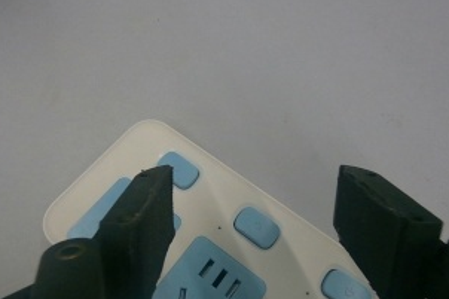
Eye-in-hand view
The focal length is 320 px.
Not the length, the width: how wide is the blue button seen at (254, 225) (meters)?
Probably around 0.011 meters.
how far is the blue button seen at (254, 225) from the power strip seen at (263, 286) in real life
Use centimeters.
~2.3 centimeters
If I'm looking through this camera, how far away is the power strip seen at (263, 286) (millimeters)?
Somewhere near 122 millimeters.
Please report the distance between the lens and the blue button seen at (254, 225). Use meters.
0.130 meters, roughly.
